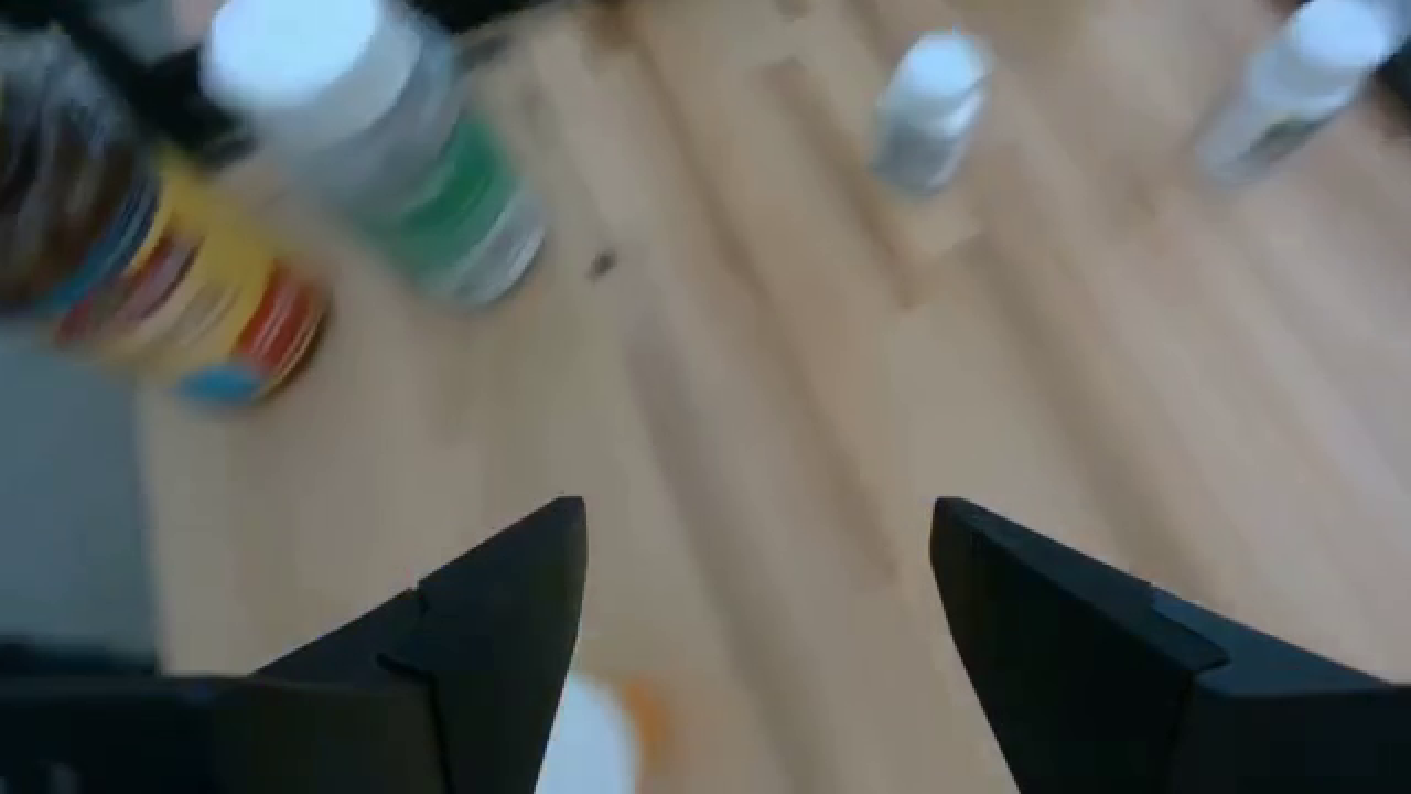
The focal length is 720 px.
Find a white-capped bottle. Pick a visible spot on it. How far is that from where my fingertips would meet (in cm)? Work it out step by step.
Where the fingertips would meet: pixel (771, 525), depth ≈ 10.9 cm
White-capped bottle: pixel (933, 98), depth ≈ 37.3 cm
Ahead = object depth − fingertip depth = 37.3 − 10.9 = 26.4 cm
Right of the fingertips ≈ 11.1 cm
Down from the fingertips ≈ -17.9 cm
Straight-line distance = √(ahead² + right² + down²) = √(26.4² + 11.1² + (-17.9)²) = 33.8 cm
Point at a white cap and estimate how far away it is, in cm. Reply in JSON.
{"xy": [305, 58], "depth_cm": 18.2}
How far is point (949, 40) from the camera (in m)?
0.374
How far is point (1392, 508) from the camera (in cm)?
36.0
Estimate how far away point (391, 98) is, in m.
0.192
